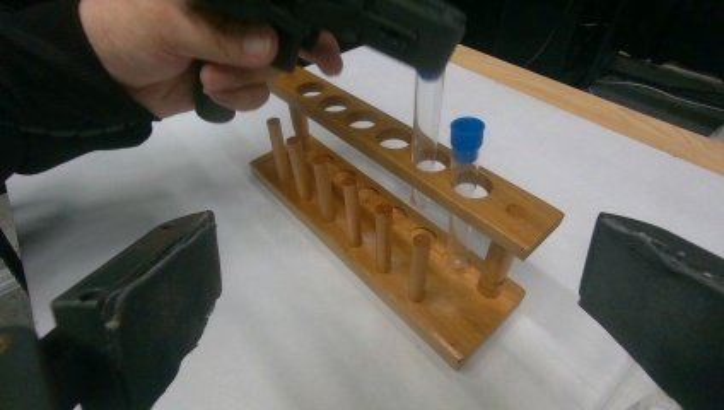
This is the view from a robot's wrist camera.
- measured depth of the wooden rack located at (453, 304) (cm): 23
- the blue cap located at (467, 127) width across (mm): 14
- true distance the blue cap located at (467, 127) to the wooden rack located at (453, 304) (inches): 4
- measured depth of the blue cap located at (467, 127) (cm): 18
